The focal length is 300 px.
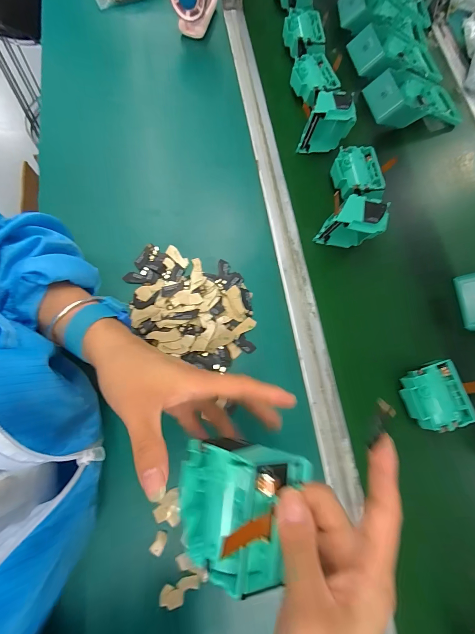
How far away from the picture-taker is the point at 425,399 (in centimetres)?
35.2

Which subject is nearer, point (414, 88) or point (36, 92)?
point (414, 88)

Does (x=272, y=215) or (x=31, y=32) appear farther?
(x=31, y=32)

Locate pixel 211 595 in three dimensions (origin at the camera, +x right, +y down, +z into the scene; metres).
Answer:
(-0.028, 0.300, 0.334)

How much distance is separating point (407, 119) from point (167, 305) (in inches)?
19.88

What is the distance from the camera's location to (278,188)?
17.28 inches

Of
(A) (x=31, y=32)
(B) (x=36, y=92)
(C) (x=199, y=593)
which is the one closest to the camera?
(C) (x=199, y=593)

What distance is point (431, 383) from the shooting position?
1.170ft

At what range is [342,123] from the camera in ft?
1.459

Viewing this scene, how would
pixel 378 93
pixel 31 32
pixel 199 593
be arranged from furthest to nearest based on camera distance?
pixel 31 32
pixel 378 93
pixel 199 593

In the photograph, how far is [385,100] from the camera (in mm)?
472

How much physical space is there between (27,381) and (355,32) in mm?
744

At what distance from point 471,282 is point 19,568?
0.541 metres

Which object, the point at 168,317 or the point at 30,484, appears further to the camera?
the point at 168,317

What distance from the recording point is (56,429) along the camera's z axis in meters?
0.223

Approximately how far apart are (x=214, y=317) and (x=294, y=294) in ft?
0.377

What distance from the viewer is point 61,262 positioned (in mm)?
261

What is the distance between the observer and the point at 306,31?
1.662ft

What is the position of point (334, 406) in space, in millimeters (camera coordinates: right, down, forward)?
(119, 109, 366)

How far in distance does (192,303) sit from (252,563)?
0.251 meters

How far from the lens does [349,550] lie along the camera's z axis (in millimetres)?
174

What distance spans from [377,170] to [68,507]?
0.533 m

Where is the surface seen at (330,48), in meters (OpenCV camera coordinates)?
(0.180, -0.516, 0.555)
